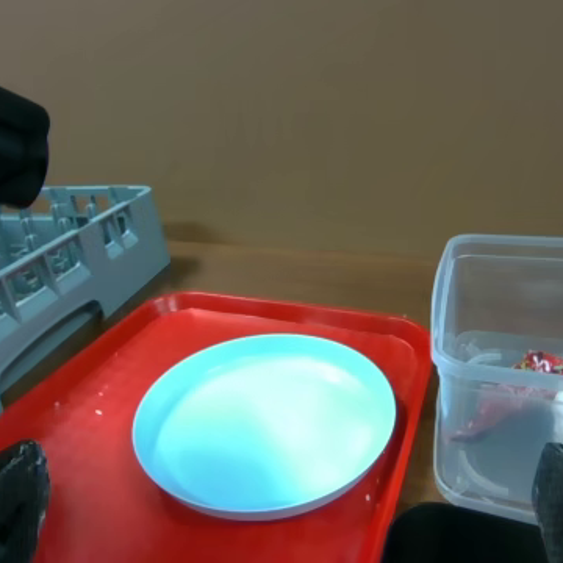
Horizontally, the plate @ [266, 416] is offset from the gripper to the left.
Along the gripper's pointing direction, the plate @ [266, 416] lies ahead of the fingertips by 9.0in.
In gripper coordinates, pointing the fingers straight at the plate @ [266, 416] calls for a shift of 0.8in to the left and 7.0in down.
